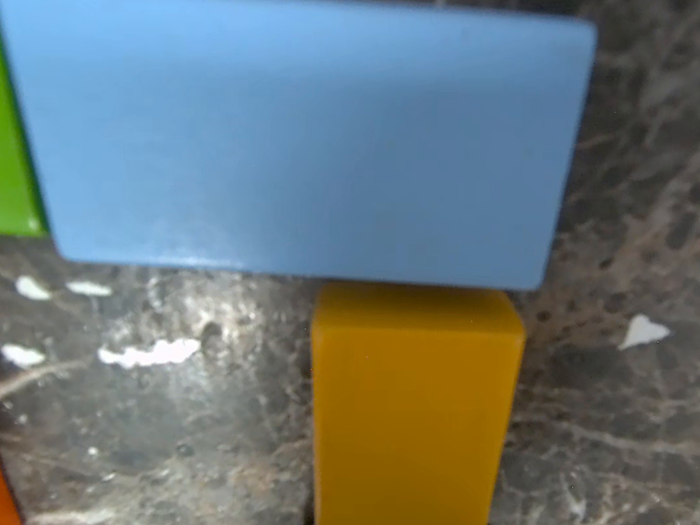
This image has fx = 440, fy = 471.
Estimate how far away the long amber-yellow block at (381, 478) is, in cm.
7.0
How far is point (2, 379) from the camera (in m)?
0.079
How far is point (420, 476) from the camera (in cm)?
7.0
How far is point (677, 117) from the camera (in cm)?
6.3
